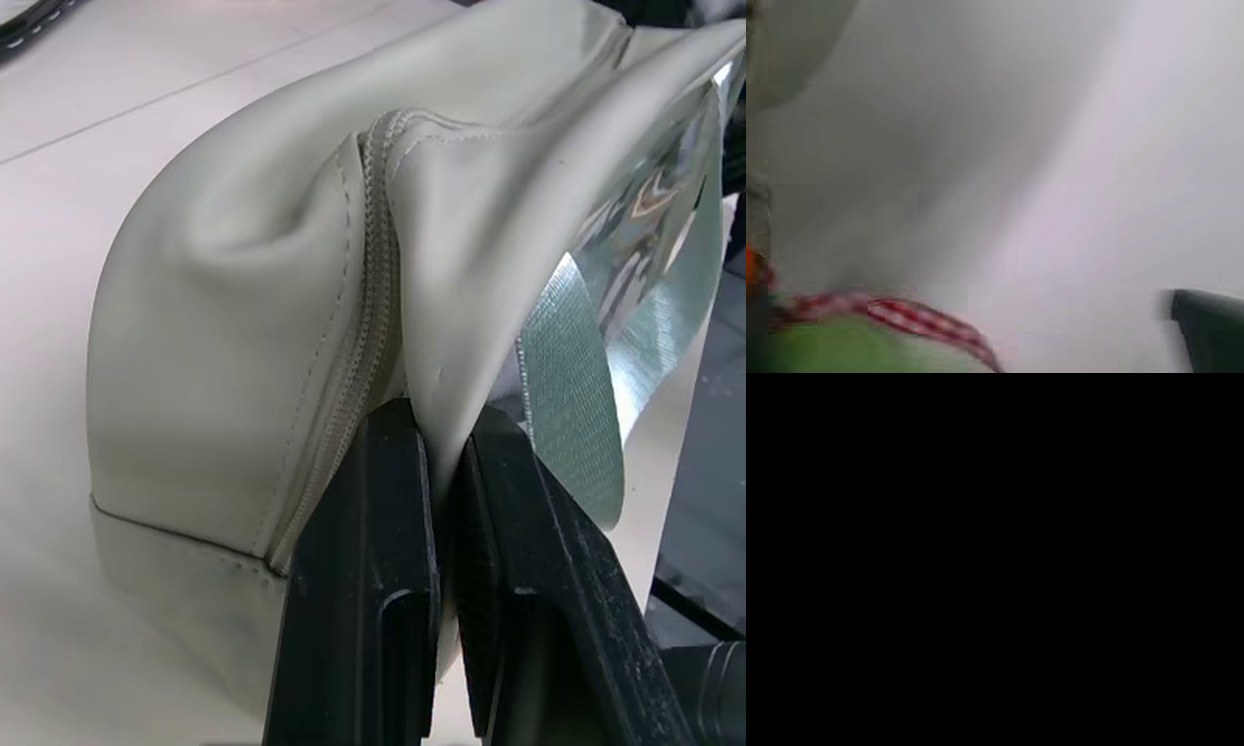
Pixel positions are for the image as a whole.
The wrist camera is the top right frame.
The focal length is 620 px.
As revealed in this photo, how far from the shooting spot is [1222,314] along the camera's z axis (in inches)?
3.48

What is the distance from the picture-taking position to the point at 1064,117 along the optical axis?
0.605 ft

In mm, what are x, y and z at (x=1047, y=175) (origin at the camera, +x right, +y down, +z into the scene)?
(14, -3, 174)

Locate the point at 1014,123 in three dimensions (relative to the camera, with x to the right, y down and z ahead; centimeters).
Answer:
(0.5, -1.7, 17.7)

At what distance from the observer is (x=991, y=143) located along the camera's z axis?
0.172 metres

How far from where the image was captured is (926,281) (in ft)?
0.480

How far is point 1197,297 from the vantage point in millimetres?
94

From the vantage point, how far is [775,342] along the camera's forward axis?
0.081m

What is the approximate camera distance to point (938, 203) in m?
0.158

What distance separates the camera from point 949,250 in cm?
15.3

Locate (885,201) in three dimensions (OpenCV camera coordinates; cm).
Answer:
(-2.7, 0.4, 15.1)

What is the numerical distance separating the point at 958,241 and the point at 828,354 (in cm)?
7.5

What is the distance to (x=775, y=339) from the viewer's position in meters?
0.082
